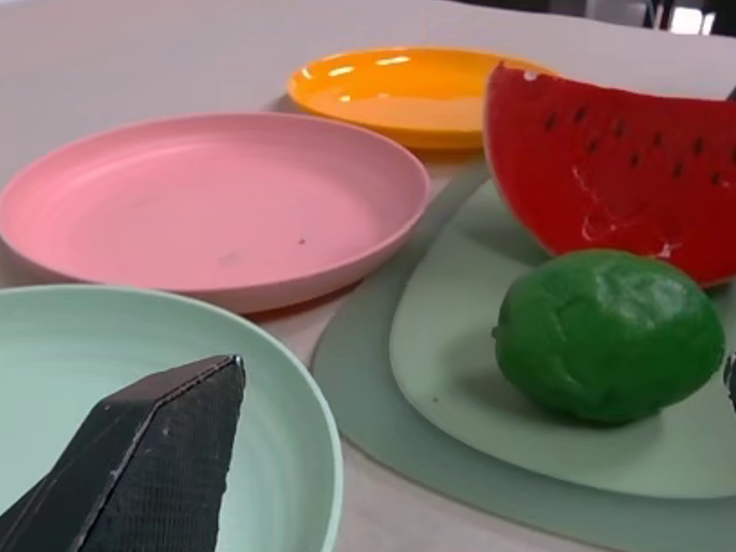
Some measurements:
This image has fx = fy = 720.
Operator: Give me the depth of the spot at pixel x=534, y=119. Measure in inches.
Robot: 12.0 in
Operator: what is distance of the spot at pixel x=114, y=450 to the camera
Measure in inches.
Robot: 2.7 in
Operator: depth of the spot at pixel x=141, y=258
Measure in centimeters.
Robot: 31.2 cm
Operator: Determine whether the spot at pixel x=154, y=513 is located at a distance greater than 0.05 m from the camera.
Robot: Yes
